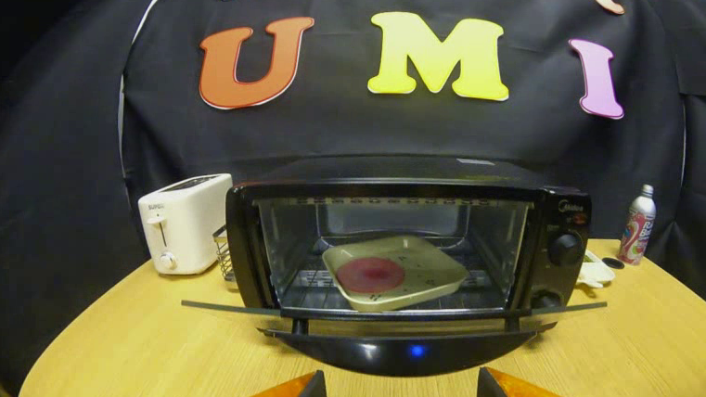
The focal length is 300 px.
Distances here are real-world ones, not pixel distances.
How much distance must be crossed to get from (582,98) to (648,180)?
0.348 meters

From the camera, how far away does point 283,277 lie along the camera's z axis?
29.4cm

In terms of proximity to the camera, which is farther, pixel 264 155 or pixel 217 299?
pixel 264 155

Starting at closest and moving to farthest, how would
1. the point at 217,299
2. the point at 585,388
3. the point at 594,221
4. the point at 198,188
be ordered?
1. the point at 585,388
2. the point at 217,299
3. the point at 198,188
4. the point at 594,221

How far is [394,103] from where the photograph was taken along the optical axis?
611mm

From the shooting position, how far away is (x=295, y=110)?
0.631 metres

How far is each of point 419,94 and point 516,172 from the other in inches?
15.98

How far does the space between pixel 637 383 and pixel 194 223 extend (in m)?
0.621

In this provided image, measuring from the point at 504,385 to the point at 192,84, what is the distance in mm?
846

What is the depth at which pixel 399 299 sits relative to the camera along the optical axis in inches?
10.13

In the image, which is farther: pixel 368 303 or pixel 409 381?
pixel 368 303

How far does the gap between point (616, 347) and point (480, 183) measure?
267 millimetres

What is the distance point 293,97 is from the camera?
2.064ft

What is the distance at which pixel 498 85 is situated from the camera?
584mm

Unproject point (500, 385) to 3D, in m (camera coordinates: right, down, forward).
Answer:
(0.063, 0.093, 0.094)

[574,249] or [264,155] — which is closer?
[574,249]

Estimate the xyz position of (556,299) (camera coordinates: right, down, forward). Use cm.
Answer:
(18.2, 9.7, 20.6)

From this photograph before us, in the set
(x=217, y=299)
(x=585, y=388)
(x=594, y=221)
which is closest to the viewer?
(x=585, y=388)

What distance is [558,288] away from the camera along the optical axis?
20.5cm

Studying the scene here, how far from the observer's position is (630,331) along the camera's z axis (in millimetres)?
201

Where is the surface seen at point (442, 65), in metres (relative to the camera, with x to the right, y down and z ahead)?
(0.181, -0.356, 0.596)

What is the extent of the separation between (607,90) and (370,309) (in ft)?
2.759

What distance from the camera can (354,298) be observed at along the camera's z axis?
0.271 metres
